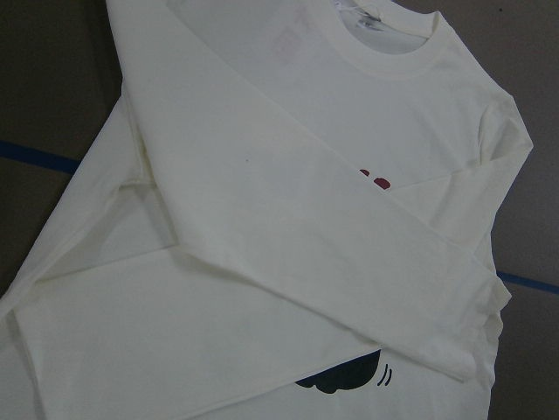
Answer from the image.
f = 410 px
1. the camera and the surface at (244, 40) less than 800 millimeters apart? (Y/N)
Y
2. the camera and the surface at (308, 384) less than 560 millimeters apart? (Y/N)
Y
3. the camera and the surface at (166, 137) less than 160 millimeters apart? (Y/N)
N
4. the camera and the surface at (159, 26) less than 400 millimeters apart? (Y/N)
Y
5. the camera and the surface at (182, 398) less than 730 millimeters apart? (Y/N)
Y
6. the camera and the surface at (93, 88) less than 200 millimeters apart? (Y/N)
N
